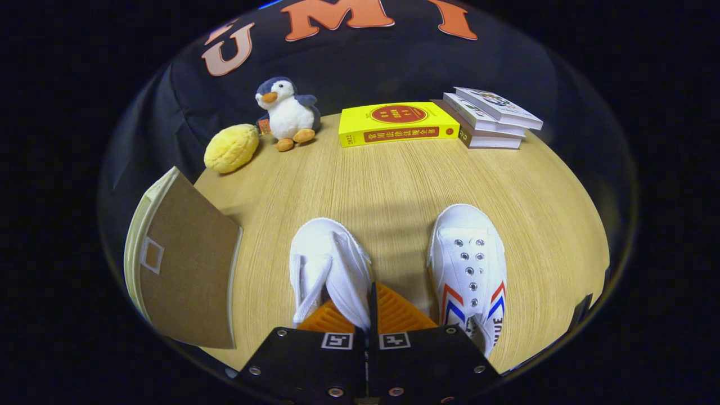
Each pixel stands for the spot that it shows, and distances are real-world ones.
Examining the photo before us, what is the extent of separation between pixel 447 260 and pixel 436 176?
0.594ft

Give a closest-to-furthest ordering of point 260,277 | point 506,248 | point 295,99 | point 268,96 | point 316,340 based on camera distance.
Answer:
point 316,340 < point 506,248 < point 260,277 < point 268,96 < point 295,99

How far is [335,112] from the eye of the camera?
0.605 m

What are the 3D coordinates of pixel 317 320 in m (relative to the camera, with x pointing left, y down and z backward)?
(0.028, 0.074, -0.087)

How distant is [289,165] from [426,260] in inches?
13.43

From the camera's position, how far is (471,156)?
11.98 inches

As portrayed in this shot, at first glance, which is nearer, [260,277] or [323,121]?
[260,277]

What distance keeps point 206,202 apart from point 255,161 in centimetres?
27.5

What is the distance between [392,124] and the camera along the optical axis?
34.6 centimetres

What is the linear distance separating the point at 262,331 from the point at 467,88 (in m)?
0.832

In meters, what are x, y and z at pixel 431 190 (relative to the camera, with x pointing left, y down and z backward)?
(-0.100, -0.034, -0.266)

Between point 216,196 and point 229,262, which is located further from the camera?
point 216,196

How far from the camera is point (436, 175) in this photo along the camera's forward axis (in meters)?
0.284

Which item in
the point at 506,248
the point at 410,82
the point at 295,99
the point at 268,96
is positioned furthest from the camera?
the point at 410,82

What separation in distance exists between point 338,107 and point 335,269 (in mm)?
678

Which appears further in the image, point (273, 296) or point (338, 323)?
point (273, 296)

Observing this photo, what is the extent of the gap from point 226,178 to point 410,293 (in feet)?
1.786

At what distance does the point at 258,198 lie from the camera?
12.68 inches

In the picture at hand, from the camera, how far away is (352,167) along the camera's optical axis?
32.7 cm

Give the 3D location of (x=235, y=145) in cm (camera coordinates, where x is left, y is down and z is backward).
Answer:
(32.8, -18.5, -35.6)

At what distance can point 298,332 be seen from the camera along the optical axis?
0.066m

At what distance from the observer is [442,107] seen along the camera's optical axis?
1.297 ft

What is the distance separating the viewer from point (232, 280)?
0.212 metres
